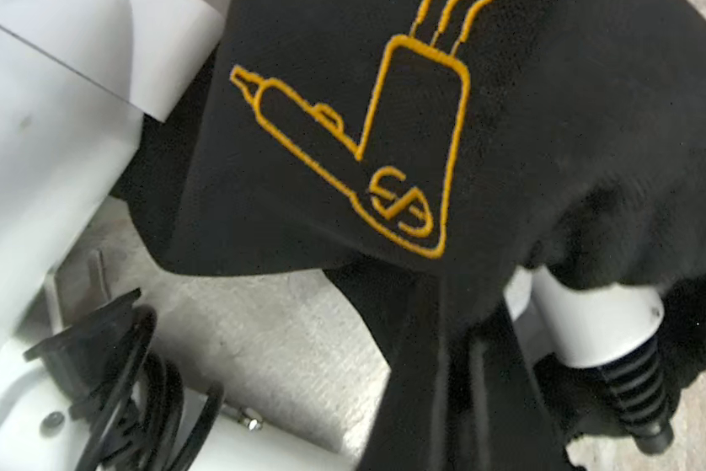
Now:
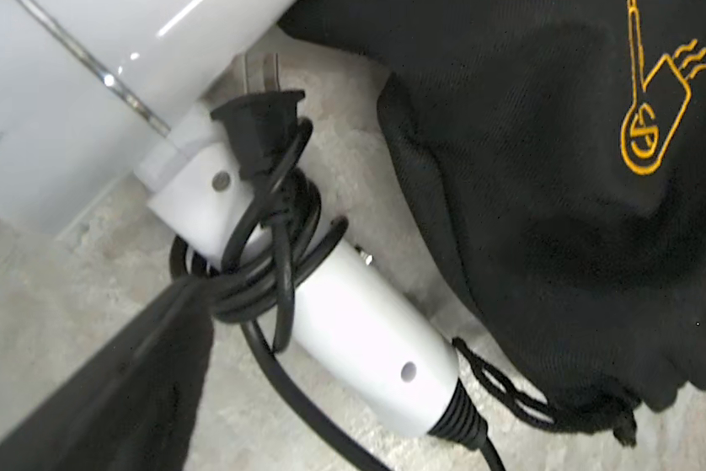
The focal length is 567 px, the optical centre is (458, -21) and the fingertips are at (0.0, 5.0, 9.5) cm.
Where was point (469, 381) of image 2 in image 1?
out of view
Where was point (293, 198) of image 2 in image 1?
[140, 422]
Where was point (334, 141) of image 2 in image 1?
[208, 286]
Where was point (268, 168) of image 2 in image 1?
[97, 405]
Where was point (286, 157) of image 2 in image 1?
[121, 380]
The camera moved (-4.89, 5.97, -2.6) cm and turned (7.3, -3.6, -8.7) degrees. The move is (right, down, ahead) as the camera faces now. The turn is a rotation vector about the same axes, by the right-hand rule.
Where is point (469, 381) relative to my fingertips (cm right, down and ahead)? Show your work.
In image 1: out of view, so can't triangulate
Estimated depth ≈ 23.2 cm
Right of the camera ≈ 0.5 cm
Down from the camera ≈ 15.4 cm
Offset = (right, down, depth) - fingertips = (0.5, 15.4, 23.2) - (0.0, 5.0, 9.5) = (0.5, 10.4, 13.7) cm
Is that point where the fingertips would close? no
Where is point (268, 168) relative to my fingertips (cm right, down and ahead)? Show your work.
In image 1: (97, 405)
Lens distortion: small
Without the rotation = (97, 405) rotated by (-7.3, 3.6, 8.7) degrees = (43, 444)
Parallax in y = 444 - 168 = 276 px
Pixels from centre = 444 - (-21) = 465 px
Depth = (focal length · move down - pixels from centre · move ahead) / parallax = (567 · 5.97 - 465 · (-2.6)) / 276 = (3384.99 - (-1209)) / 276 = 4593.99 / 276 = 16.6 cm
Right of the camera ≈ -5.6 cm
Down from the camera ≈ 5.2 cm
Offset = (right, down, depth) - fingertips = (-5.6, 5.2, 16.6) - (0.0, 5.0, 9.5) = (-5.6, 0.2, 7.1) cm
Is that point where the fingertips would close? no
